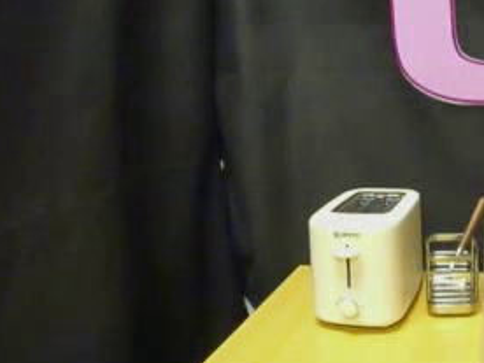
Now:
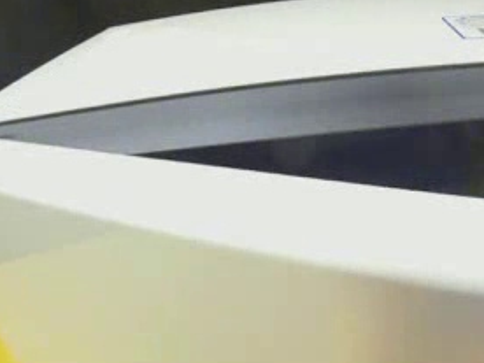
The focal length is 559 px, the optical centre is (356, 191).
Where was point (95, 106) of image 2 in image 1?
out of view
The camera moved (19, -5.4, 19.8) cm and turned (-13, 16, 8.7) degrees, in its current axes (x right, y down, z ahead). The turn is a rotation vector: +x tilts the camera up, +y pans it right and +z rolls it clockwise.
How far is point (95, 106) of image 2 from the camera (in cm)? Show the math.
In image 1: out of view, so can't triangulate
Estimated depth ≈ 21.0 cm
